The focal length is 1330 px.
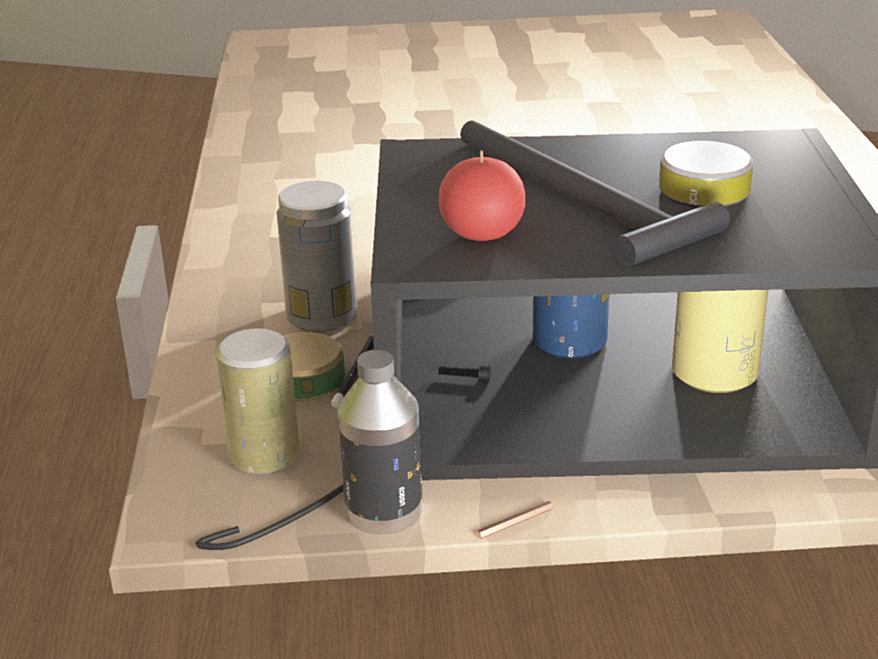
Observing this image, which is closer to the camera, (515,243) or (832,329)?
(515,243)

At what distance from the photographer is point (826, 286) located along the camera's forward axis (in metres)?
1.112

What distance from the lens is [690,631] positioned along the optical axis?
2.330m

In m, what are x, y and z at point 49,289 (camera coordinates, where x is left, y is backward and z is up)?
(1.026, -3.492, 0.105)

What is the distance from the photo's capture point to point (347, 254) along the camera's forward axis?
1.414 m

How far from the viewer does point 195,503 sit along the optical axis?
1186 mm

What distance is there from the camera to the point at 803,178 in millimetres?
1269

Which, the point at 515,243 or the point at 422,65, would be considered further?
the point at 422,65

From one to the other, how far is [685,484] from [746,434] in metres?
0.086

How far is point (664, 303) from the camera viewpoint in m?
1.450

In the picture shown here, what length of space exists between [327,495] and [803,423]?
45.0 cm

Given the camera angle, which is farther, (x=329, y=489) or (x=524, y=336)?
(x=524, y=336)

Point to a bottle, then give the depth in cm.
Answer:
(380, 448), 109.7 cm

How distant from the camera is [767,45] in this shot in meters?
2.247

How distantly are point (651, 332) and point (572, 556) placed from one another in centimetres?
33.7

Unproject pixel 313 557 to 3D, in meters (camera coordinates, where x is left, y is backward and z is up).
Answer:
(0.107, -1.123, -0.193)

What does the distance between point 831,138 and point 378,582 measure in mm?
1154

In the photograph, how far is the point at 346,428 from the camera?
3.614ft
